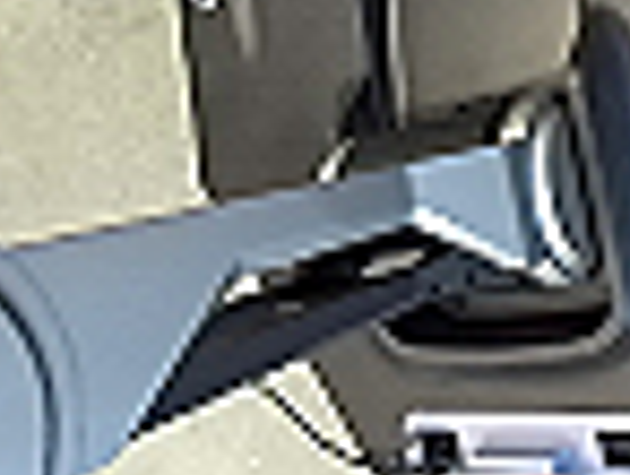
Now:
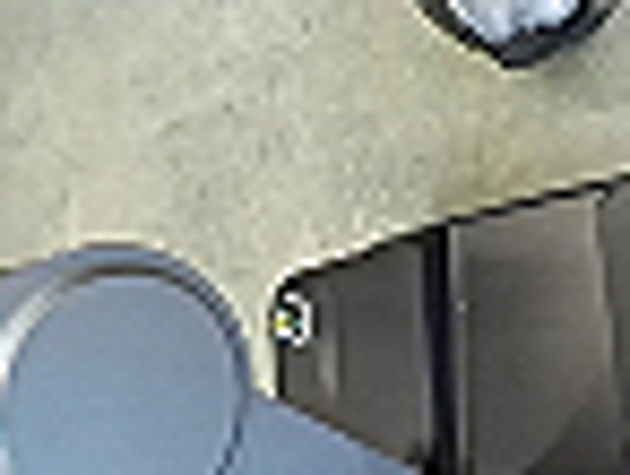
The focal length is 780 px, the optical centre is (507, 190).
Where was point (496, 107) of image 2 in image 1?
out of view
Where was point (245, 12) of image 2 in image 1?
out of view
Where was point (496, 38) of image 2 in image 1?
out of view
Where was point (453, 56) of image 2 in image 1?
out of view
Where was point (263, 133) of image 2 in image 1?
out of view
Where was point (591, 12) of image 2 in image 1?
out of view
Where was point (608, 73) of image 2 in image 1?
out of view
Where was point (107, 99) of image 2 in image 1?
out of view
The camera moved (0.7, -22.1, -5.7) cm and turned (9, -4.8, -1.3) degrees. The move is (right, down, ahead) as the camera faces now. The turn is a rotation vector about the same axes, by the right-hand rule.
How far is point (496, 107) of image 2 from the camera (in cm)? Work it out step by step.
Match in image 1: out of view, so can't triangulate
Depth ≈ 99.6 cm
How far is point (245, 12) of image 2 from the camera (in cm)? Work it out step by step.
Match in image 1: out of view, so can't triangulate
Depth ≈ 128.8 cm
